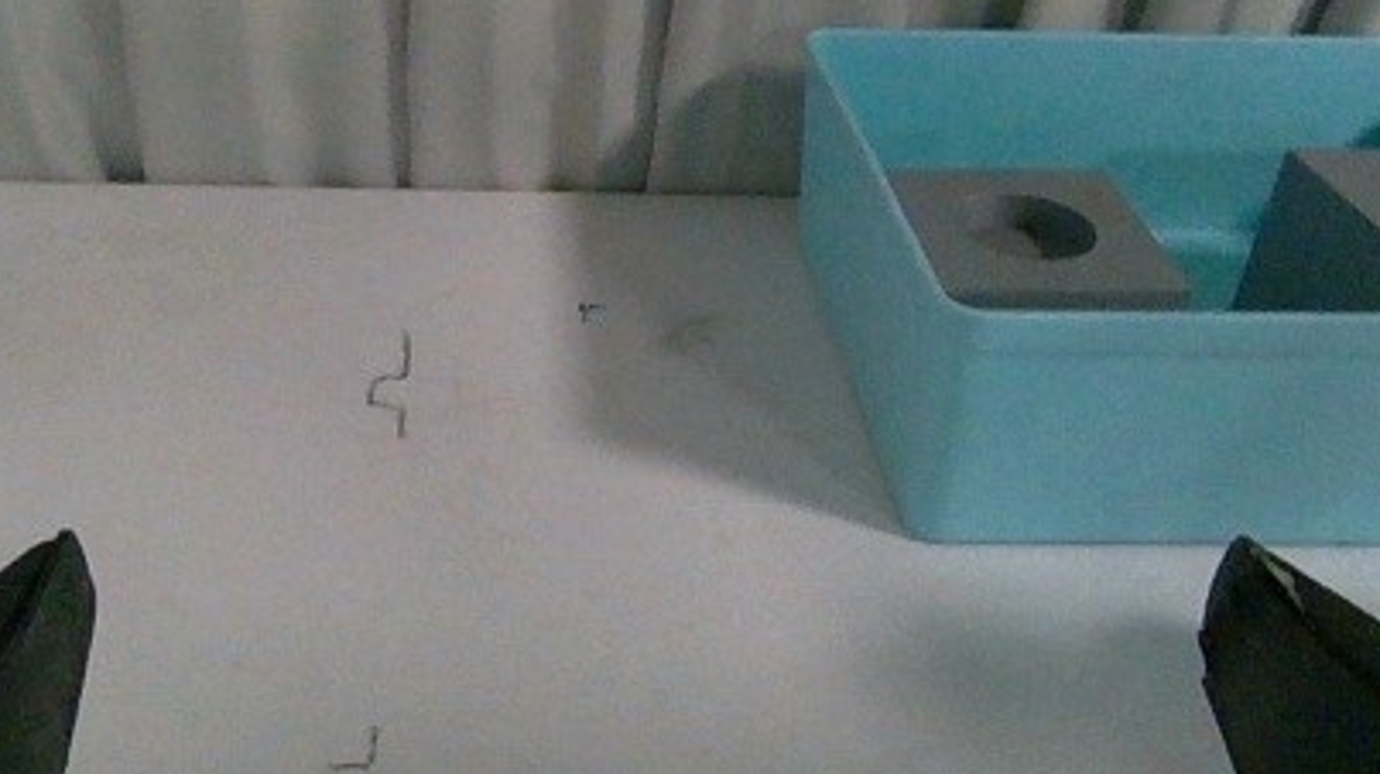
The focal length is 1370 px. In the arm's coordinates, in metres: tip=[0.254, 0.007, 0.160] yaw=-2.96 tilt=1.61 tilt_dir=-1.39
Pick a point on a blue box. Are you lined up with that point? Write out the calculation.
Blue box: at (1299, 433)
Spot straight below the gripper: below the image
Error right in the image ≈ 0.266 m
Error up in the image ≈ 0.289 m
Image right, in the arm's axes = (cos(yaw), sin(yaw)) = (cos(-2.96), sin(-2.96)) = (-0.984, -0.181)
Image up, in the arm's axes = (-sin(yaw), cos(yaw)) = (0.181, -0.984)
Move = error right × image right + error up × image up = 0.266 × (-0.984, -0.181) + 0.289 × (0.181, -0.984) = (-0.209, -0.333) m
Goal = tip + move = (0.254, 0.007) + (-0.209, -0.333) = (0.045, -0.326) m
Length of the move = √((-0.209)² + (-0.333)²) = 0.393 m
Lined up (within 0.02 m)? 0.393 ≥ 0.02, so no
